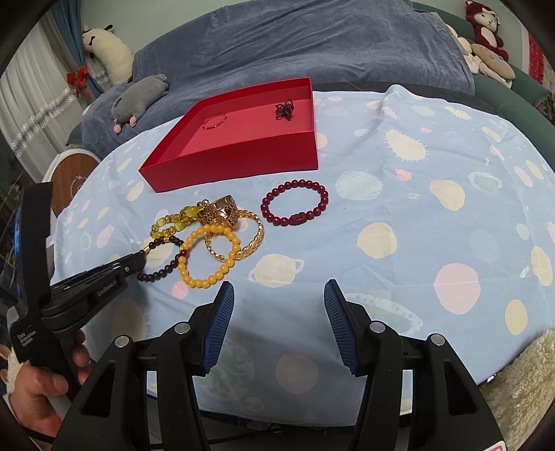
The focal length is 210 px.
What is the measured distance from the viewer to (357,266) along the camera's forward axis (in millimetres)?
158

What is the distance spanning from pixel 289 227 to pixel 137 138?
629 millimetres

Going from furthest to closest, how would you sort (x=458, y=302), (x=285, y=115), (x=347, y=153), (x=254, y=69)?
(x=254, y=69)
(x=285, y=115)
(x=347, y=153)
(x=458, y=302)

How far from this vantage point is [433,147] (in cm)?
21.8

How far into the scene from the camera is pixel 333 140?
10.30 inches

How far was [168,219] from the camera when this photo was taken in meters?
0.235

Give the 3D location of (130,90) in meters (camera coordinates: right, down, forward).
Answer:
(-0.859, -0.829, 0.814)

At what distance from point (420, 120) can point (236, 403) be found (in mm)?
431

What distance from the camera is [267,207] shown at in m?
0.211

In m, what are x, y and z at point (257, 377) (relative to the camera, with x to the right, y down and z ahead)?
(-0.015, 0.100, 0.125)

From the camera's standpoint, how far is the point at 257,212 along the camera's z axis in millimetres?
213

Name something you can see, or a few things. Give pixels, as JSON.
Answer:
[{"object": "dark red bead bracelet", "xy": [295, 203]}]

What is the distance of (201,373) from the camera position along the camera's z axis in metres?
0.063

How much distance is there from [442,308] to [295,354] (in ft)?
0.377

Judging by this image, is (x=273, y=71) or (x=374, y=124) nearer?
(x=374, y=124)

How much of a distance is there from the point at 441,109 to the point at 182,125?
1.649 ft

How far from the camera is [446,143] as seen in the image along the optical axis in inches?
8.62

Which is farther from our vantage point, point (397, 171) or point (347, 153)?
point (347, 153)
